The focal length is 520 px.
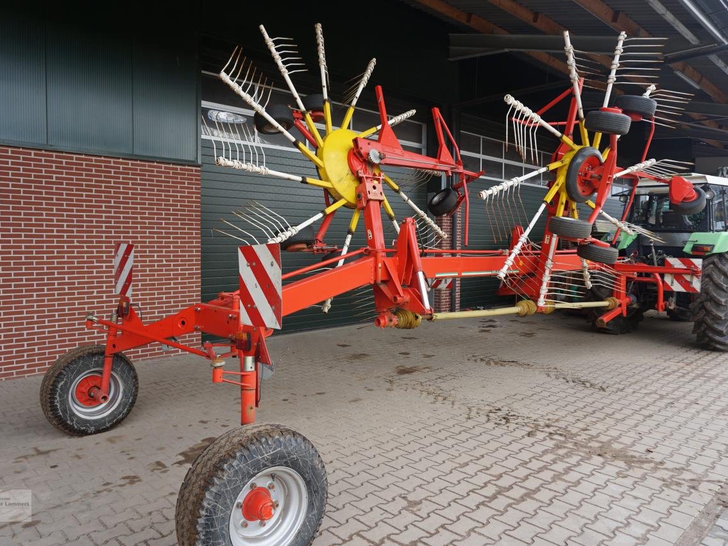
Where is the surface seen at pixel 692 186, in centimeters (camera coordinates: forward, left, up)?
(678, -424, 112)

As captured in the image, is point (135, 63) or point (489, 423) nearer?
point (489, 423)

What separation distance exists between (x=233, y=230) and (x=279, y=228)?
314 centimetres

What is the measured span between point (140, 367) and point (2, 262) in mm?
1811

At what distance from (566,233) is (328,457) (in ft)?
10.3

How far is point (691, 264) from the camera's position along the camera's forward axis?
7157 millimetres

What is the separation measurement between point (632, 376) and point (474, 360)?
70.5 inches

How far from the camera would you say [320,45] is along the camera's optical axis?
15.2 feet

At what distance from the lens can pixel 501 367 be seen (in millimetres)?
6325

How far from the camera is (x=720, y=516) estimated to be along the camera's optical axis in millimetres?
3016

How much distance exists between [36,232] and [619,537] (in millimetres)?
5848

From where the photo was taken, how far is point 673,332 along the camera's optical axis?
28.6ft

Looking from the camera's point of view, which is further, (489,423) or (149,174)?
(149,174)

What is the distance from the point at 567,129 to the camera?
572 centimetres

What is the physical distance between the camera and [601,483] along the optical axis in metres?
3.38

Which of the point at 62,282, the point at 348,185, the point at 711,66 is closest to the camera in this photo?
the point at 348,185

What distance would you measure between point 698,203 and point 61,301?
7.92 metres

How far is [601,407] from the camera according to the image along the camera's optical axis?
194 inches

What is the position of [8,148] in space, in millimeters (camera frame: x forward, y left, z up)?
(5273, 3675, 1284)

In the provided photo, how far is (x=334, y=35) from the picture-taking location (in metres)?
8.04

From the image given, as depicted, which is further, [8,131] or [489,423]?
[8,131]

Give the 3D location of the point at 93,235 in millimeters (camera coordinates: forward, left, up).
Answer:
(5874, 3103, 426)

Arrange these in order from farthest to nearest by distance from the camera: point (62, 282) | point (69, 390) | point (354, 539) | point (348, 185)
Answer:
point (62, 282), point (348, 185), point (69, 390), point (354, 539)
